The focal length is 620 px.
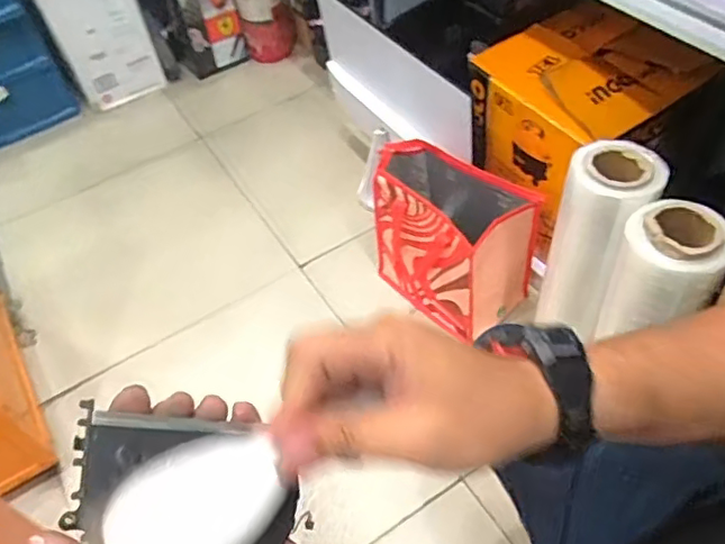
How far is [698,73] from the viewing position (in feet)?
3.455

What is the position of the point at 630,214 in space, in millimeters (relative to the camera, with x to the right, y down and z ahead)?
(358, -78, 826)

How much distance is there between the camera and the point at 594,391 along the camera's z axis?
29.8 centimetres

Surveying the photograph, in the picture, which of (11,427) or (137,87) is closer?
(11,427)

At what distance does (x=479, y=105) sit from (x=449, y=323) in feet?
1.455

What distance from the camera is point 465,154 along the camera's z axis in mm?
1210

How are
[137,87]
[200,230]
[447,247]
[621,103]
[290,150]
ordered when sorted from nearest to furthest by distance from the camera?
[621,103] < [447,247] < [200,230] < [290,150] < [137,87]

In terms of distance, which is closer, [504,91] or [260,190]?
[504,91]

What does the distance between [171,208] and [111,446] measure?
4.742 ft

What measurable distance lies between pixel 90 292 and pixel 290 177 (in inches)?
22.80

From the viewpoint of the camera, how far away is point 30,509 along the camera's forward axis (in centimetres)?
110.6

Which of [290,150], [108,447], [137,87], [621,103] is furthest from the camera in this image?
[137,87]

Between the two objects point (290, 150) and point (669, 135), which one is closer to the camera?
point (669, 135)

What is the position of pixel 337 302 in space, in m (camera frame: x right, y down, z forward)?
(-0.055, 0.069, 1.401)

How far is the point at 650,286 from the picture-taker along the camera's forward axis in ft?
2.608

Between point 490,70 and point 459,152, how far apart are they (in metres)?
0.161

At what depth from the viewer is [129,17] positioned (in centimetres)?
184.6

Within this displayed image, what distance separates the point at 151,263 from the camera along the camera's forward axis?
1556mm

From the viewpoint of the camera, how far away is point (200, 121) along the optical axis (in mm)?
1868

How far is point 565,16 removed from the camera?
1182mm

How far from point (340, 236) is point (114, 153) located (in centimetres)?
99.8

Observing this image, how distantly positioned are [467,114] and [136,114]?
4.331ft

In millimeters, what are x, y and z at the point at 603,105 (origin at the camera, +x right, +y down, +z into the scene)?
(402, -279, 1032)
